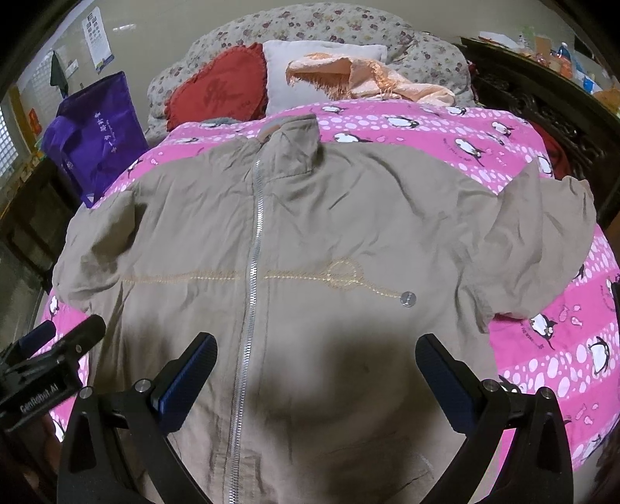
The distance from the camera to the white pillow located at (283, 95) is 57.3 centimetres.
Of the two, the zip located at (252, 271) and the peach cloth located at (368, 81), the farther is the peach cloth.
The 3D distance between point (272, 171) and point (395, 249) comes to 14.5 centimetres.
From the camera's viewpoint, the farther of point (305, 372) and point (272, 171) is point (272, 171).
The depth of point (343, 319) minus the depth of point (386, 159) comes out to -3.4 centimetres.
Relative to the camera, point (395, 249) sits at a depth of 21.7 centimetres.
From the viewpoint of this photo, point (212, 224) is 24.3 centimetres away.
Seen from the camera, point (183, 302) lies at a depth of 21.5 centimetres.
